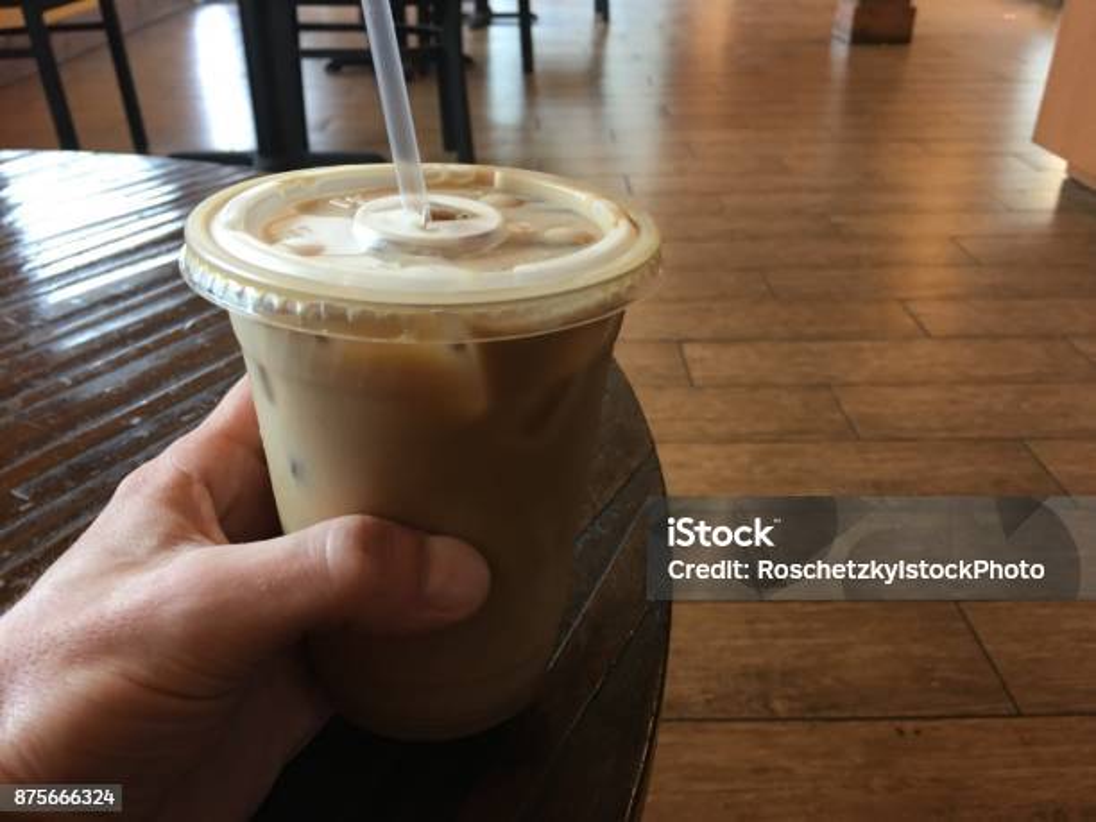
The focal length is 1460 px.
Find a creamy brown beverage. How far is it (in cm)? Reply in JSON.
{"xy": [428, 396], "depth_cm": 28.8}
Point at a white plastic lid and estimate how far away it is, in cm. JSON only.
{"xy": [414, 265], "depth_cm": 29.9}
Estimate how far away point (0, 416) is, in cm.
43.0
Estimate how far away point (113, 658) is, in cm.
28.7
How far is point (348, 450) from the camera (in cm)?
29.6
